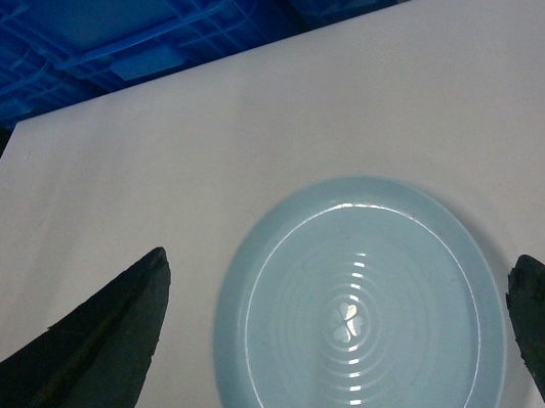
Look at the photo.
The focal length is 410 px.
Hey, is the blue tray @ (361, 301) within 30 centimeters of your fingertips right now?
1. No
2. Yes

2

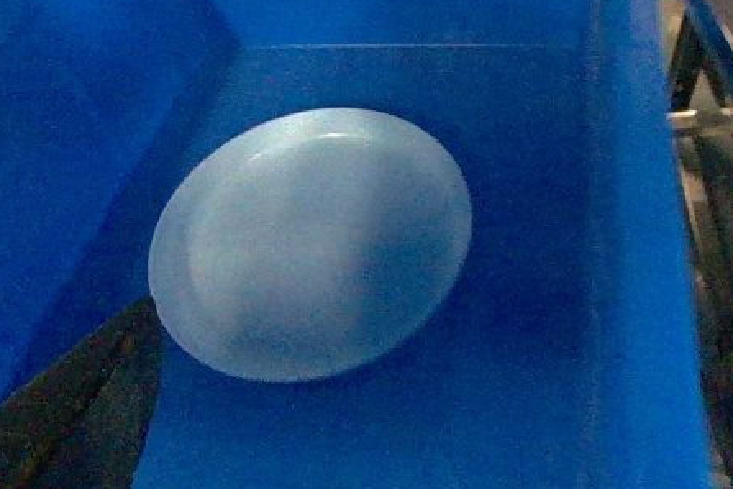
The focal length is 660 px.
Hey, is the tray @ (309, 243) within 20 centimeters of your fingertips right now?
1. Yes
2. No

2

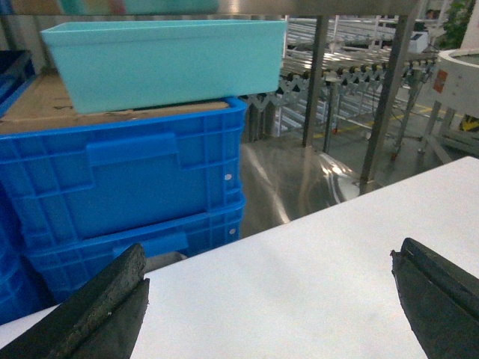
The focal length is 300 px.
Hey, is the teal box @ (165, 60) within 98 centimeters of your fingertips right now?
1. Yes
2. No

1

